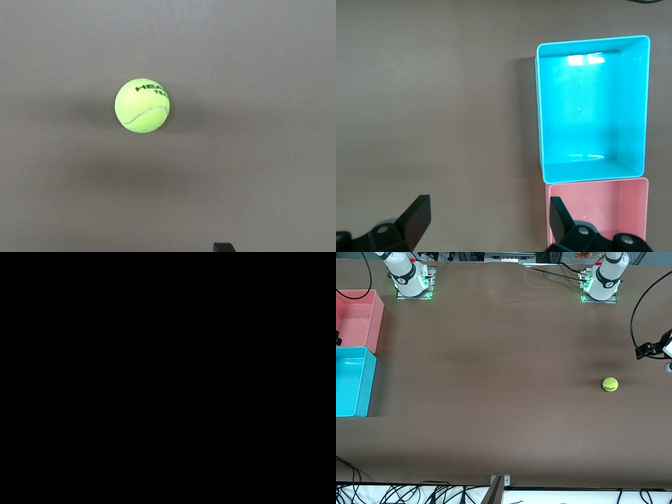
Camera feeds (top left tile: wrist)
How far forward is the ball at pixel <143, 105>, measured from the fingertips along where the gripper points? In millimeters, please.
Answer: 259 mm
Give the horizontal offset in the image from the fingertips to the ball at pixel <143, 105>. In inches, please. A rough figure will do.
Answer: right 1 in
